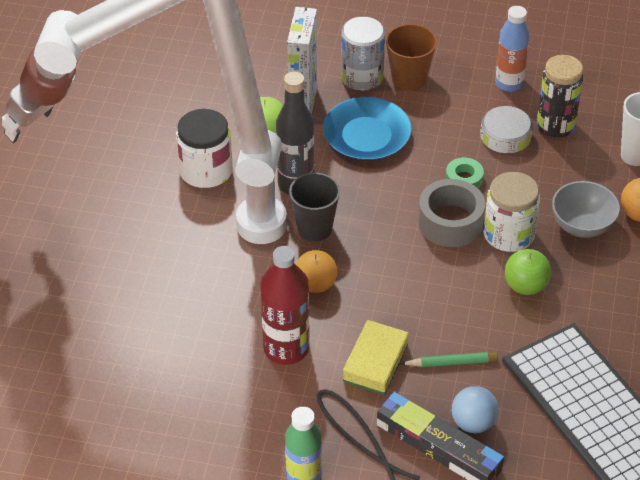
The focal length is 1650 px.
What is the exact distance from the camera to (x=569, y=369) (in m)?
2.421

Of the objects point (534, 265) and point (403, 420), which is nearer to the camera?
point (403, 420)

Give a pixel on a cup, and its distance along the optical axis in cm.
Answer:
(314,205), 262.8 cm

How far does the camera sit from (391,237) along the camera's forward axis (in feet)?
8.582

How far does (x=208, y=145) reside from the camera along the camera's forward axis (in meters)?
2.614

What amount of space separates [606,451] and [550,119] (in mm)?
641

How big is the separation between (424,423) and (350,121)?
25.60 inches

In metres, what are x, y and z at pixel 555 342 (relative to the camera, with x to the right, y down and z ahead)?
(0.351, 0.153, 2.454)

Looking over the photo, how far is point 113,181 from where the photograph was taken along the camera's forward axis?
8.852ft

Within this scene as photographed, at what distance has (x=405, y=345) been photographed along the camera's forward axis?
2453 millimetres

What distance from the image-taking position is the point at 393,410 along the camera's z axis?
2.349 m

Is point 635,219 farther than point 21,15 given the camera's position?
No

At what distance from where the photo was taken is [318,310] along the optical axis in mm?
2518

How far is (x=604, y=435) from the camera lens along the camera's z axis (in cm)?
234.3

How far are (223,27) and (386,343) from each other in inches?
20.65

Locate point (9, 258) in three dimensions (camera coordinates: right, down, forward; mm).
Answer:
(-487, 29, 2588)

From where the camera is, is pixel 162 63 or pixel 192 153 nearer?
pixel 192 153

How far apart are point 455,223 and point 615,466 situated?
47.5 cm
